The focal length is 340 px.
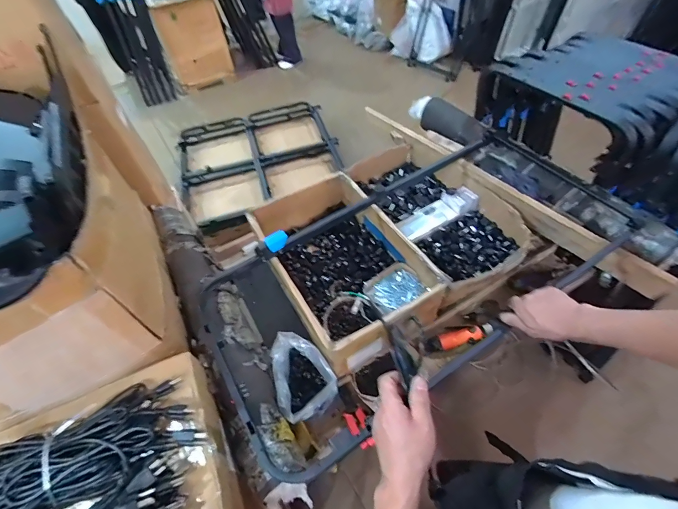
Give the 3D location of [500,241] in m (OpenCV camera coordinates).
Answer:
(0.498, -0.040, 1.056)

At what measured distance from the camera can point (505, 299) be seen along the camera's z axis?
108.0cm

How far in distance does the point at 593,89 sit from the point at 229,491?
1.284 meters

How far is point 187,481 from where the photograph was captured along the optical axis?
1.836ft

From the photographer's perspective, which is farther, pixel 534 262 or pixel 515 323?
pixel 534 262

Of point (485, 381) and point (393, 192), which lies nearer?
point (393, 192)

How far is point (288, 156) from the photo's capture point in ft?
7.774

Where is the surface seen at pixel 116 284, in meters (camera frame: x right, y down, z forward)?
(-0.372, 0.051, 0.575)

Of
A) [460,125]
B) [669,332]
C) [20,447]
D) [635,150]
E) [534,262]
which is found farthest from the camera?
[460,125]

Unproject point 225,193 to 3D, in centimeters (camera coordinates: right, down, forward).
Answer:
(-70.0, -37.5, 212.3)

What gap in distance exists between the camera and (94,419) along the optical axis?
0.602 meters

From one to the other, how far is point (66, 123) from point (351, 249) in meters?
0.751

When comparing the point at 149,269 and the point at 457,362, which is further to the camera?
the point at 457,362

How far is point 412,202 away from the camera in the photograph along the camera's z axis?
121.0 cm

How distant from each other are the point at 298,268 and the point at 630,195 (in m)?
0.971

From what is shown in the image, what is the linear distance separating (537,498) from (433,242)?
0.789 meters

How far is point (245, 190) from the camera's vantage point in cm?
221.7

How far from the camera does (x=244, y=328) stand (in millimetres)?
813

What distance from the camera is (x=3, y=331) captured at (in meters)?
0.494

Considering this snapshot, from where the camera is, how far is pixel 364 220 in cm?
112.9

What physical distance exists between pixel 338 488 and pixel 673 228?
1313mm

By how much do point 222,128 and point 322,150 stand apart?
82.3 centimetres

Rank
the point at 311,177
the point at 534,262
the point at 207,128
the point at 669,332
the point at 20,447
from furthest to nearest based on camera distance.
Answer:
1. the point at 207,128
2. the point at 311,177
3. the point at 534,262
4. the point at 20,447
5. the point at 669,332
